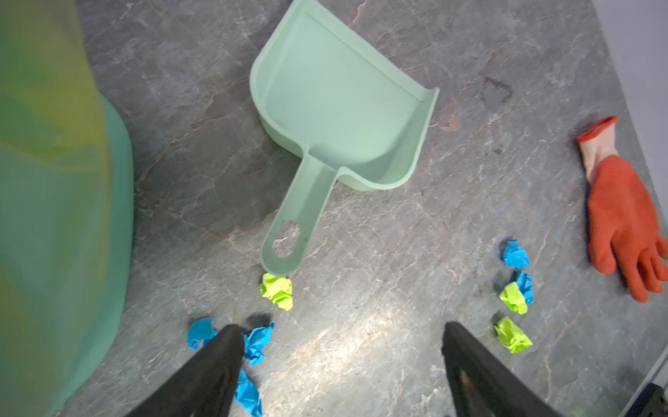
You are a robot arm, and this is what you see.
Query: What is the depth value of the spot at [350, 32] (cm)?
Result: The depth is 21.0 cm.
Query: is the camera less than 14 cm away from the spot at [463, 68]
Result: no
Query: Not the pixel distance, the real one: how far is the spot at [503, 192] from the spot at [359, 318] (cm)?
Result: I'd say 20.1 cm.
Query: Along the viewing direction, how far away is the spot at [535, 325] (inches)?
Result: About 10.3 in.
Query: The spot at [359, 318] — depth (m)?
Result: The spot at [359, 318] sits about 0.201 m away.
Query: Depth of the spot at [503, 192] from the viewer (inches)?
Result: Approximately 10.1 in.
